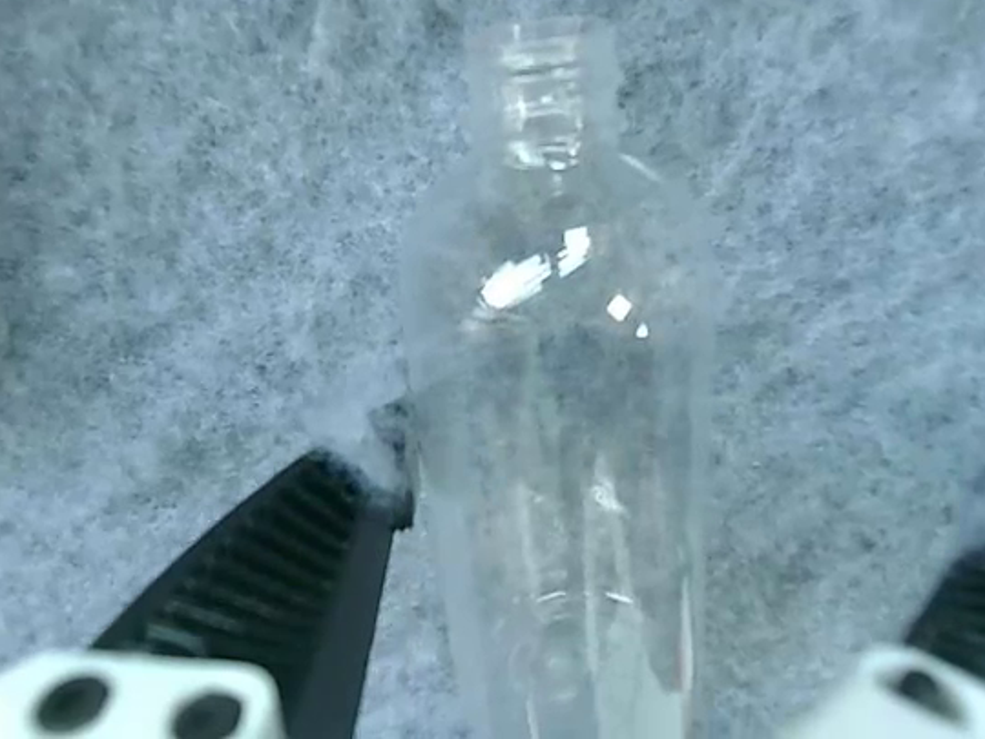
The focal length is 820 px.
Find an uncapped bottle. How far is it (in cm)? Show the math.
Position in the image: (557, 374)
Edge pixels: (407, 378), (708, 378)
Size in the image = 708 - 407 = 301 px
Physical size ≈ 4.9 cm
Distance = focal length · physical size / size in the image = 820 · 4.9 / 301 = 13.3 cm
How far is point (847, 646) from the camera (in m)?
0.167
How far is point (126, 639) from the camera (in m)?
0.083
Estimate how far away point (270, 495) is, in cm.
10.8
